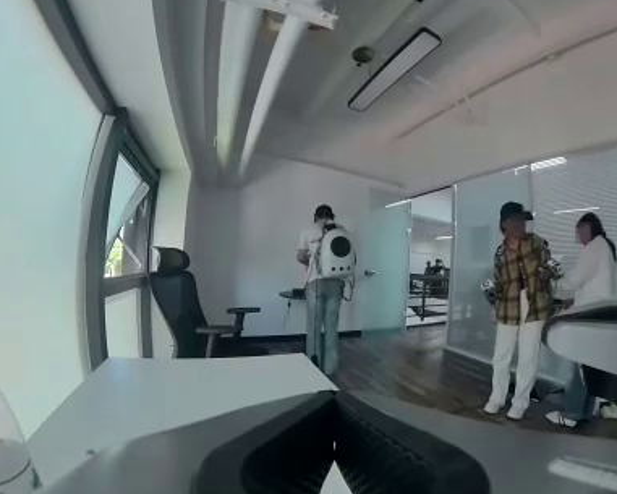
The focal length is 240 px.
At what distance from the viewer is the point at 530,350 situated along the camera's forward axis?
1.216 metres

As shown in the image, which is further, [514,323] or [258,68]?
[258,68]

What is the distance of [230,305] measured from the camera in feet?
9.695

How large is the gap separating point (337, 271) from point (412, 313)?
2547mm

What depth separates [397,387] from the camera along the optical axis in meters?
1.925

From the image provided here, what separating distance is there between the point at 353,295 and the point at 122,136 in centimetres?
317.9

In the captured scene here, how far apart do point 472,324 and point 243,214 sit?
10.593 feet

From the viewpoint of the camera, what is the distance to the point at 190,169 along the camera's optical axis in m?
1.887

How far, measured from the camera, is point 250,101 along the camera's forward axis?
2.787 meters

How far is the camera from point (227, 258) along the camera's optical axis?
2.970 m

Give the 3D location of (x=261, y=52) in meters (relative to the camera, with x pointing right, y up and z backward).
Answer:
(-0.498, 1.950, -2.149)

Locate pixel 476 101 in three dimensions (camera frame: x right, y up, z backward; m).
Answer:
(2.132, 1.983, -2.570)

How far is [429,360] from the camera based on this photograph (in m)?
2.527

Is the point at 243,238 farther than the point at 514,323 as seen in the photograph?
Yes

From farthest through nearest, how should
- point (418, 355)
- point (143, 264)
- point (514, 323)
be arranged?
point (418, 355) → point (143, 264) → point (514, 323)

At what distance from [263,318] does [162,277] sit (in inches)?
75.06

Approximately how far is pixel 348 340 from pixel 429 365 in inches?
47.00

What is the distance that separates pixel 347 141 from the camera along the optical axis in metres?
3.582

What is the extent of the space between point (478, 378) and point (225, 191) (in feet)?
11.795

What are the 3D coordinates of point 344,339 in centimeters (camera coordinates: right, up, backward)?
(50.5, -133.4, -333.3)

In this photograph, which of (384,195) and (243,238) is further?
(384,195)

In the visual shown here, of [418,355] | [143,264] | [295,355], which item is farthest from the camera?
[418,355]

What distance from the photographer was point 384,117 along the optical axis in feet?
10.970
